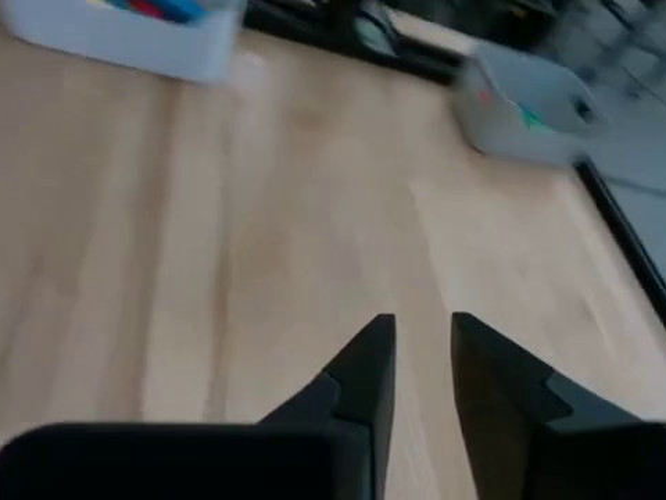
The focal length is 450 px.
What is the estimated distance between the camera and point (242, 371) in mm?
308

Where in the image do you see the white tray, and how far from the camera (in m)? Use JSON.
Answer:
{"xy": [126, 29], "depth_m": 0.406}

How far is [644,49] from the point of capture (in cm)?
336.5

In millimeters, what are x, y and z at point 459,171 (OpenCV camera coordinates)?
(154, -95, 532)

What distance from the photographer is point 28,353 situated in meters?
0.278

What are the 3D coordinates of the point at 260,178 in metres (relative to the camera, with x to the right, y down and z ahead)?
(-0.065, -0.065, 0.418)

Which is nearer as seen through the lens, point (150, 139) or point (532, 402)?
point (532, 402)

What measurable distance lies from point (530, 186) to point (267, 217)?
36.1cm

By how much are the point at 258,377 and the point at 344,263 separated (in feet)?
0.412

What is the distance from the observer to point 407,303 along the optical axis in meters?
0.386

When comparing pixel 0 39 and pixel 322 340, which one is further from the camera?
pixel 0 39

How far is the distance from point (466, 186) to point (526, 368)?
0.473 m

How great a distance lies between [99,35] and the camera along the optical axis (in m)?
0.410

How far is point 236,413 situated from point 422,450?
0.433 feet

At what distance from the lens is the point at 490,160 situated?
22.44 inches

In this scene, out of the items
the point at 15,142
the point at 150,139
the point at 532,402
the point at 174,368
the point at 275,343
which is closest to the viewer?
the point at 532,402

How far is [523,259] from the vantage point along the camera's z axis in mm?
473

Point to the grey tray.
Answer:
(521, 97)

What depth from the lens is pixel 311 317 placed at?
350 millimetres
